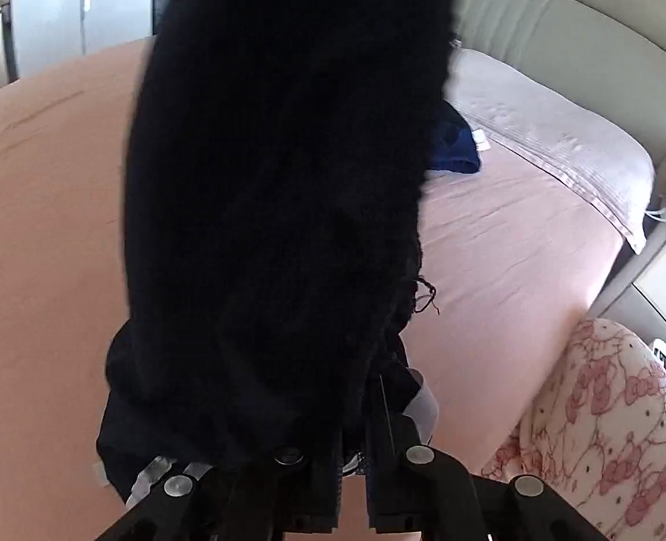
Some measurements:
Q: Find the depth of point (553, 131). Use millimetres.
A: 572 mm
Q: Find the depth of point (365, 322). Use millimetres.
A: 88 mm
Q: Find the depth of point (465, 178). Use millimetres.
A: 437 mm
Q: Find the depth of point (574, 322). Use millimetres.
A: 296 mm
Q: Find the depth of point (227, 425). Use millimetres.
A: 97 mm
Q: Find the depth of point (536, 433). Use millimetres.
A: 252 mm
